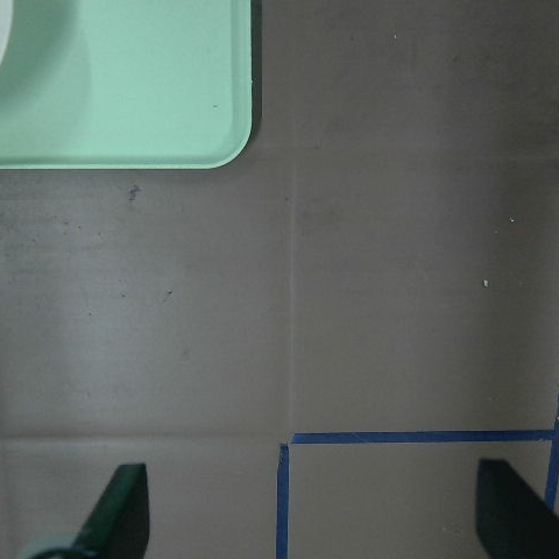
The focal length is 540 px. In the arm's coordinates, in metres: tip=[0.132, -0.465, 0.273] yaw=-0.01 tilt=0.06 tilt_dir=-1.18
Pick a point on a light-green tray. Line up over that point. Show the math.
Light-green tray: at (107, 84)
Where the gripper would land: (279, 301)
Gap right in the picture ≈ -0.121 m
Gap up in the picture ≈ 0.163 m
Picture right, in the arm's axes = (cos(yaw), sin(yaw)) = (cos(-0.01), sin(-0.01)) = (1.000, -0.010)
Picture up, in the arm's axes = (-sin(yaw), cos(yaw)) = (0.010, 1.000)
Move = gap right × picture right + gap up × picture up = -0.121 × (1.000, -0.010) + 0.163 × (0.010, 1.000) = (-0.119, 0.164) m
Target = tip + move = (0.132, -0.465) + (-0.119, 0.164) = (0.013, -0.301) m
Length of the move = √((-0.119)² + 0.164²) = 0.203 m
Lined up to begin with (within 0.02 m)? 0.203 ≥ 0.02, so no
